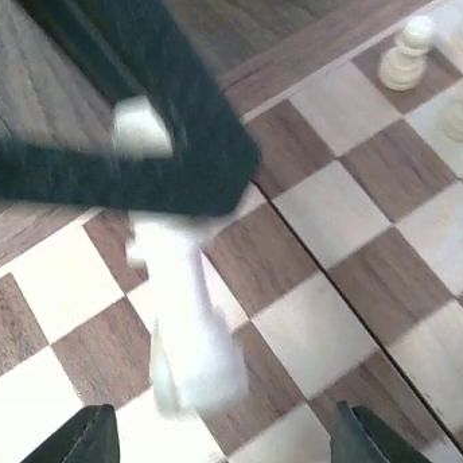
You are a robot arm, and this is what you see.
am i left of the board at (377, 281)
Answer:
yes
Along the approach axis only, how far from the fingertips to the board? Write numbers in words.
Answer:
eight centimetres
